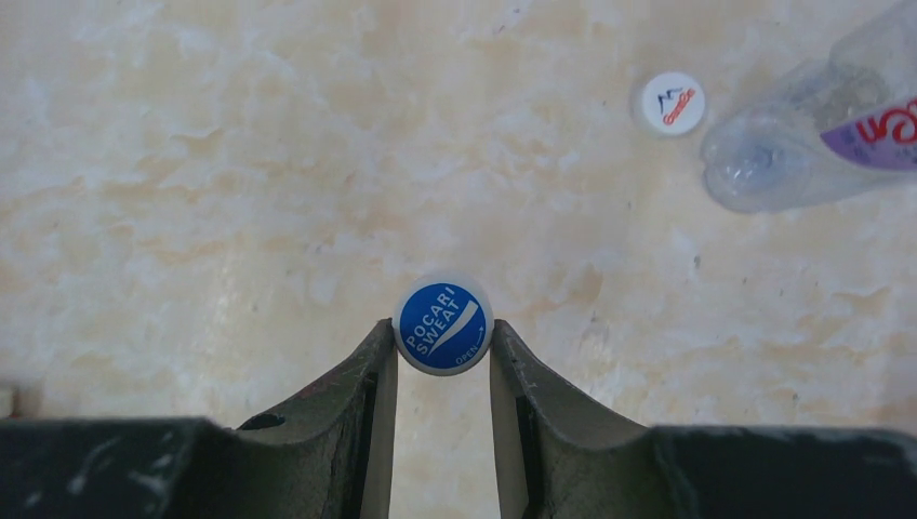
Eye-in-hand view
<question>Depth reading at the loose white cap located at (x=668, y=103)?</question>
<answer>226mm</answer>
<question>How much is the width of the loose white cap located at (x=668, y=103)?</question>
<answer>32mm</answer>
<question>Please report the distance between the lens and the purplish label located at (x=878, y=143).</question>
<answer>139mm</answer>
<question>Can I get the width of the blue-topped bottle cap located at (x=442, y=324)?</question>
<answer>30mm</answer>
